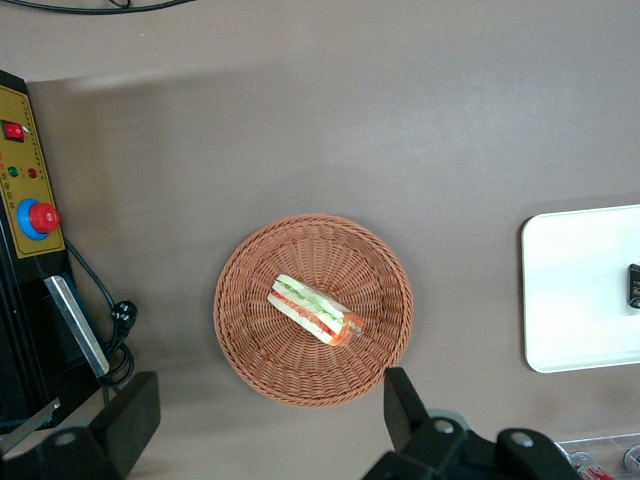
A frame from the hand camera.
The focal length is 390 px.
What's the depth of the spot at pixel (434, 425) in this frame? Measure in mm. 108 mm.
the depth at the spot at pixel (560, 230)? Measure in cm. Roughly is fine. 62 cm.
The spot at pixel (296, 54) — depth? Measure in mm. 580 mm.
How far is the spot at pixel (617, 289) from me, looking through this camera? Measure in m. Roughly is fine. 0.64 m.
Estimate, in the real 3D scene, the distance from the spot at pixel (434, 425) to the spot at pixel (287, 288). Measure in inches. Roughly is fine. 19 in.
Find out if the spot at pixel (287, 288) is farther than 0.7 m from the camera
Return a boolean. False
